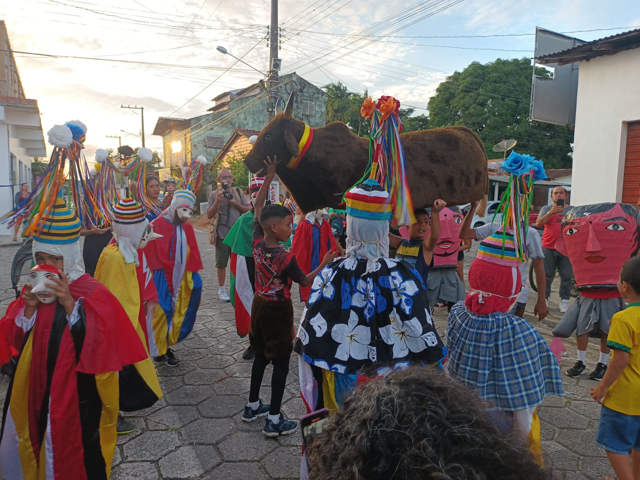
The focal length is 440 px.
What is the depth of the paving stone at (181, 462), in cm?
278.9
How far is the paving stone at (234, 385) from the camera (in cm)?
389.1
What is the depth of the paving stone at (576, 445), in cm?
310.2
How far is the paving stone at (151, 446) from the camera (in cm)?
299.6
